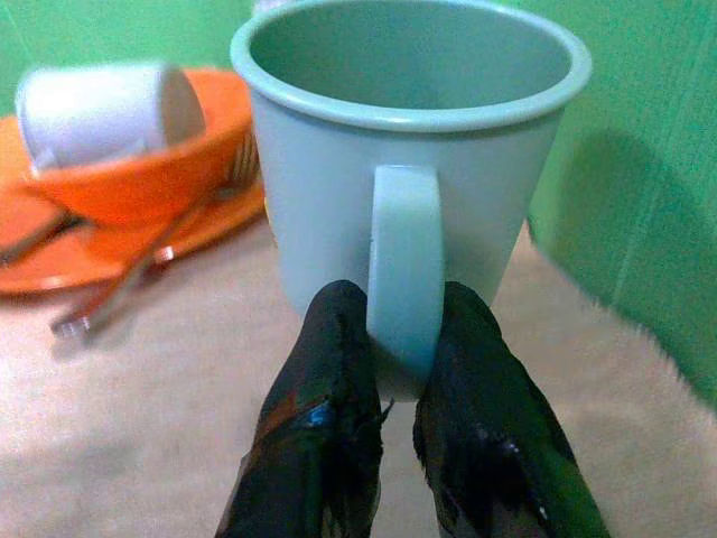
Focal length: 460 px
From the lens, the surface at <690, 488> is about 12.1 centimetres away.
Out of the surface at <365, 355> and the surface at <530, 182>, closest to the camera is the surface at <365, 355>.
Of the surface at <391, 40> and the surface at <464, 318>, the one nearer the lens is the surface at <464, 318>.
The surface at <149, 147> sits 24.6 centimetres from the camera.
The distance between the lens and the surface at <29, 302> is 22.8 centimetres.
